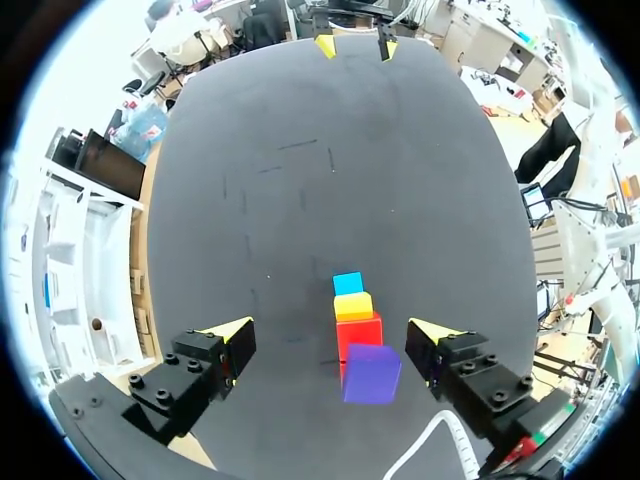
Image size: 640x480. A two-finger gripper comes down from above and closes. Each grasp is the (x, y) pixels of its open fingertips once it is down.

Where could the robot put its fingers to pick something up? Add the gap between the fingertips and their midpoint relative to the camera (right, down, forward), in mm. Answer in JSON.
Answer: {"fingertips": [[326, 358], [404, 351]], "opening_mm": 55, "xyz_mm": [25, 77, 129]}

